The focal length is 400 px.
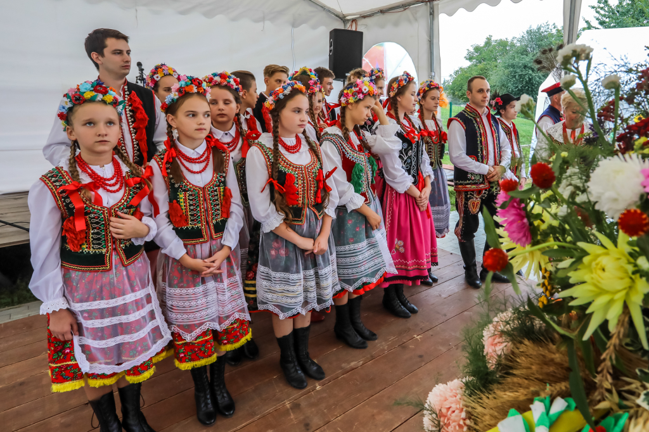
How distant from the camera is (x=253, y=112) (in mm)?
2891

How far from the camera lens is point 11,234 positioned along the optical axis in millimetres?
3094

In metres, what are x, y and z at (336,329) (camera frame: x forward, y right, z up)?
(2.52, 0.07, -0.71)

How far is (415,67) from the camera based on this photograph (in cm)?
530

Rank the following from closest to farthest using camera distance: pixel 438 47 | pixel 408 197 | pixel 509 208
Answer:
pixel 509 208, pixel 408 197, pixel 438 47

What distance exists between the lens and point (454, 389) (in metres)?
0.86

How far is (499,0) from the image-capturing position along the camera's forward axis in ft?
13.3

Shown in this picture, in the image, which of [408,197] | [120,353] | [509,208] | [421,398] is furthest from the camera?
[408,197]

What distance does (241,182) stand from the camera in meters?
2.26

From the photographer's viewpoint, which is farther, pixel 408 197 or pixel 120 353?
pixel 408 197

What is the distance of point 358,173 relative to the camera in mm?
2369

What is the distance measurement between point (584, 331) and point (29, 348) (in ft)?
9.70

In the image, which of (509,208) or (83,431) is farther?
(83,431)

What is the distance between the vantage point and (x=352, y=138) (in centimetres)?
241

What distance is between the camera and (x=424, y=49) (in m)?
5.17

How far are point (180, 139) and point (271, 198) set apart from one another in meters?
0.50

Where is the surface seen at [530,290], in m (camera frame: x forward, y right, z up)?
(0.94, 0.48, -0.17)

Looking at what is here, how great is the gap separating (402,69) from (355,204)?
4.47 metres

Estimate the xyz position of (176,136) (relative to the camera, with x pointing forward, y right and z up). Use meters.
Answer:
(1.88, -0.69, 0.37)

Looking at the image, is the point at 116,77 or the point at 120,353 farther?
the point at 116,77

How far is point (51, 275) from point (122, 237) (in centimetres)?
27

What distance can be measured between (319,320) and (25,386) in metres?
1.69

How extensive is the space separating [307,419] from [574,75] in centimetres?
172
